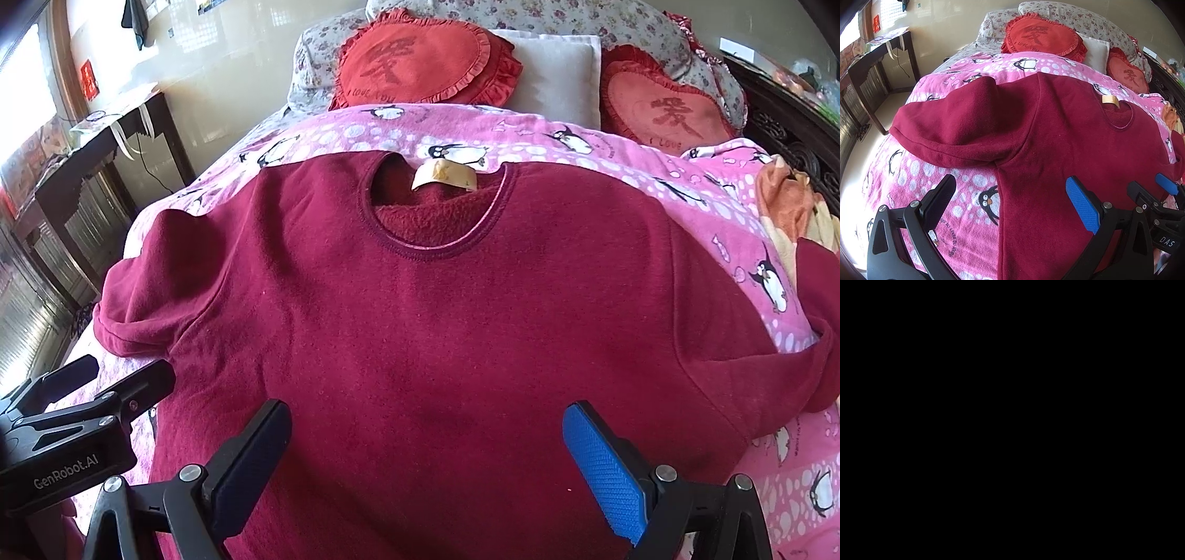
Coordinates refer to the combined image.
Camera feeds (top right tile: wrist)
Operator: what's the gap in depth from pixel (1032,223) to pixel (1121,174)
Robot: 1.4 in
Operator: Give me the depth of the pink penguin-print quilt @ (974,206).
Robot: 5.9 in
Operator: Would you say pixel (931,167) is behind pixel (926,66), depth-wise, from the camera's view? Reply YES or NO.
Robot: NO
Operator: distance pixel (926,66) and the pink penguin-print quilt @ (974,206)
Robot: 65.7 in
Operator: depth from camera for pixel (1050,215)
Robot: 5.3 in
